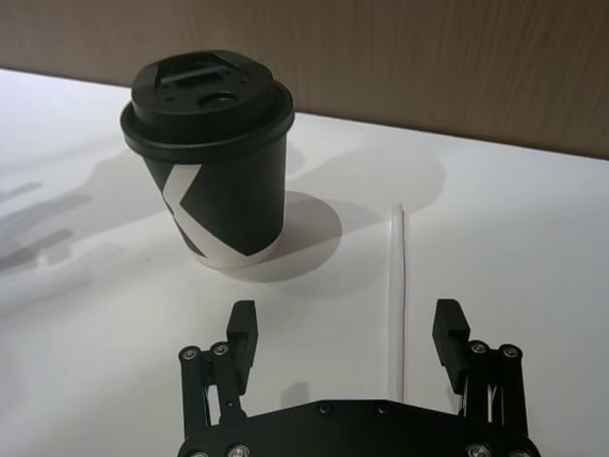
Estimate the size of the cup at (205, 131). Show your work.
Real size ≈ 11.5 cm
Edge pixels: (194, 252), (213, 51)
Apparent size = √((213 - 194)² + (252 - 51)²) = 202 px
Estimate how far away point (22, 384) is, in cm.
21.2
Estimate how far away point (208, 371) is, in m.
0.152
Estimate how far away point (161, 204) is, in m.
0.317
